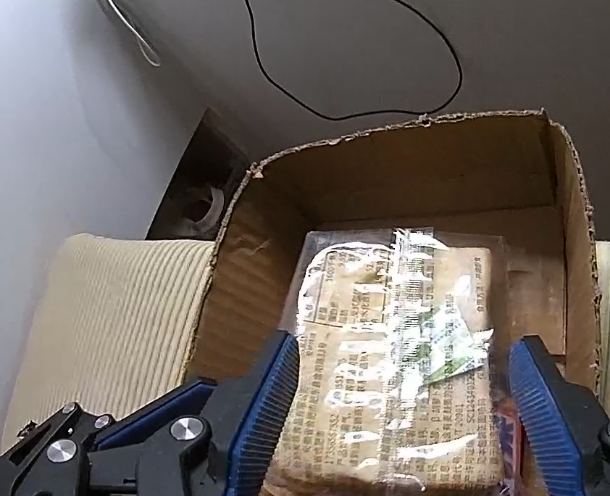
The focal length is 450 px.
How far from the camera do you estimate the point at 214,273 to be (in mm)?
228

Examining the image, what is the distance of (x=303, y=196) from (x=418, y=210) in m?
0.068

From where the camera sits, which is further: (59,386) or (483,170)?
(59,386)

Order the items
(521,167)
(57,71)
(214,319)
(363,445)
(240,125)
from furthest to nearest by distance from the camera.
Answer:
(240,125)
(57,71)
(214,319)
(521,167)
(363,445)

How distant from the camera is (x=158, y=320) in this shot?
0.334m

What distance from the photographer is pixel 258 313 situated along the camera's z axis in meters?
0.245

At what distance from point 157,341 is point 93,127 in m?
0.381

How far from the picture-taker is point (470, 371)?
0.141 m

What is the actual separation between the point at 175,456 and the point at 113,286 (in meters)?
0.357

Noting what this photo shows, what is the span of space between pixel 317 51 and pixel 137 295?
1.136 ft

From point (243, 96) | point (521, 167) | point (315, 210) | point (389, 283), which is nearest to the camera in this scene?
point (389, 283)

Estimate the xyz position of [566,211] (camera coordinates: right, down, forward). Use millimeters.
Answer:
(112, -15, 168)

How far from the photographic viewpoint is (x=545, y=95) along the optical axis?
17.65 inches

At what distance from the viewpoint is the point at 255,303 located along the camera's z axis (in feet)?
0.801

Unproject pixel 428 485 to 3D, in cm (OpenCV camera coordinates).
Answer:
(3.5, 7.6, 12.3)

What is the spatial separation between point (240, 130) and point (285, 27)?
258 millimetres

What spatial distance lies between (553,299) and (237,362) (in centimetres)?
16.1

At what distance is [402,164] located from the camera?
0.705 ft

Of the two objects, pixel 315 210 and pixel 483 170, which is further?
pixel 315 210

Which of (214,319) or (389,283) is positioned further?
(214,319)

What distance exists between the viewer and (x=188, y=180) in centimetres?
79.8

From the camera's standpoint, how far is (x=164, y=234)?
0.743 metres

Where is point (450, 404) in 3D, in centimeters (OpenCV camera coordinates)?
(4.6, 5.3, 13.6)
